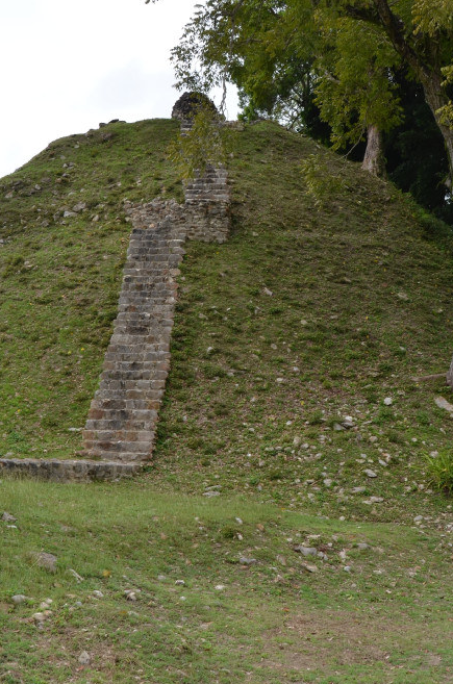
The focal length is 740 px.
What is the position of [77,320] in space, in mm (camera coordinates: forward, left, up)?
(13777, 2750, 391)

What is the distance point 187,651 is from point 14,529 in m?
2.16

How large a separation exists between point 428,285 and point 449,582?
9.01 metres

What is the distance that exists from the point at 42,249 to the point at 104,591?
1157 cm

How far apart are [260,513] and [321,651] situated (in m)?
2.91

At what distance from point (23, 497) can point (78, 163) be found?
44.9ft

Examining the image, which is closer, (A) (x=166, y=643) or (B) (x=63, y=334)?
(A) (x=166, y=643)

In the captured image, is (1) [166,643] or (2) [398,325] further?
(2) [398,325]

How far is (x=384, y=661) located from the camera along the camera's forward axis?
5.57 meters

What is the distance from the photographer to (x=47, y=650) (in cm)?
478

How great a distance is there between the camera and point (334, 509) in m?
9.34

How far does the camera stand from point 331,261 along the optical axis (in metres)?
15.8

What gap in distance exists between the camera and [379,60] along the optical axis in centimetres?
1371

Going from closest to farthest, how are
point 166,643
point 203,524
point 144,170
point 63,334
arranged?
point 166,643 → point 203,524 → point 63,334 → point 144,170

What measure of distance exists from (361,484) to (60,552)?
4753 mm

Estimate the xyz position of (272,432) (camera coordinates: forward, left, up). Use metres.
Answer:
(11.01, -0.68, -1.36)

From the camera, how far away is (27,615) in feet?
16.9

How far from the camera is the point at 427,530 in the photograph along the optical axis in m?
8.82

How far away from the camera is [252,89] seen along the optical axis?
52.6 feet

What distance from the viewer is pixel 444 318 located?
47.1ft

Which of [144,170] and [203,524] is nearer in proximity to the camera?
[203,524]

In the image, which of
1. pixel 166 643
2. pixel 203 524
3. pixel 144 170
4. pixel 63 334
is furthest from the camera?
pixel 144 170

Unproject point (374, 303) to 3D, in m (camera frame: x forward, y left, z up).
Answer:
(14.63, -2.89, 0.74)
